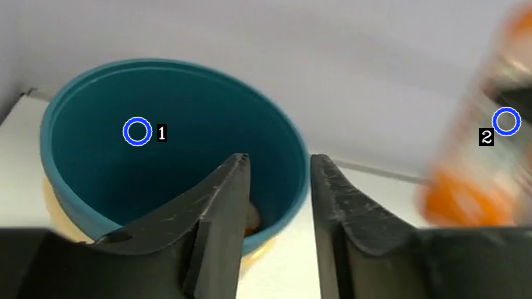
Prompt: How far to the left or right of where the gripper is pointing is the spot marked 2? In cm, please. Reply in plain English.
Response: I need to move sideways to line up with the spot marked 2, and the move is 14.0cm right.

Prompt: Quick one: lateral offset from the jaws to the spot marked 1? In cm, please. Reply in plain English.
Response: With respect to the gripper tips, the lateral displacement of the spot marked 1 is 17.9cm left.

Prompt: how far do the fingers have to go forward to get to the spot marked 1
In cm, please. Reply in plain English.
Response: In the gripper's forward direction, the gap from the tips to the spot marked 1 measures 20.5cm.

